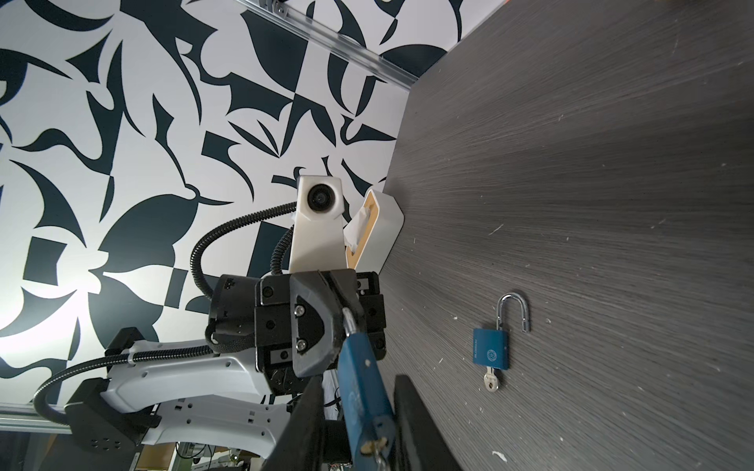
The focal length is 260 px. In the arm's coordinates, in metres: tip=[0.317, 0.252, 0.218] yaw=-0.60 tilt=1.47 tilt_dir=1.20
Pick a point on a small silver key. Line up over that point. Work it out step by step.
Small silver key: at (491, 380)
Where the gripper would land: (681, 448)
Gap right in the picture ~ -0.107 m
Gap up in the picture ~ 0.073 m
Picture right, in the arm's axes = (cos(yaw), sin(yaw)) = (cos(-0.60), sin(-0.60)) = (0.825, -0.565)
Picture up, in the arm's axes = (-sin(yaw), cos(yaw)) = (0.565, 0.825)
Move = gap right * picture right + gap up * picture up = -0.107 * (0.825, -0.565) + 0.073 * (0.565, 0.825) = (-0.047, 0.121) m
Goal = tip + move = (0.317, 0.252) + (-0.047, 0.121) = (0.270, 0.373) m
Distance to move = sqrt((-0.047)**2 + 0.121**2) = 0.130 m
Lined up to begin with (within 0.02 m)? 0.130 >= 0.02, so no
